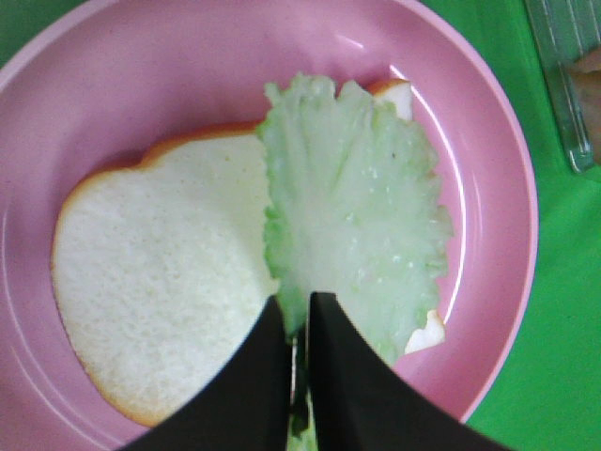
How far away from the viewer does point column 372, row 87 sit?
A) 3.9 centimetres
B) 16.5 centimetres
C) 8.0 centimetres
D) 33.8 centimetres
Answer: B) 16.5 centimetres
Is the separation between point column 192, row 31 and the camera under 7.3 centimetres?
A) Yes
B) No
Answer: B) No
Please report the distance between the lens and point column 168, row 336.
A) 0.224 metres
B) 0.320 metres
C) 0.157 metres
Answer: C) 0.157 metres
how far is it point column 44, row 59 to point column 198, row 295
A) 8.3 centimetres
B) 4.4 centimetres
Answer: A) 8.3 centimetres
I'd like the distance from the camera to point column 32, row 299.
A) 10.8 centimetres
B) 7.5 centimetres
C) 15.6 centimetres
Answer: C) 15.6 centimetres
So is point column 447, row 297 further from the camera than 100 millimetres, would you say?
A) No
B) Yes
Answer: B) Yes
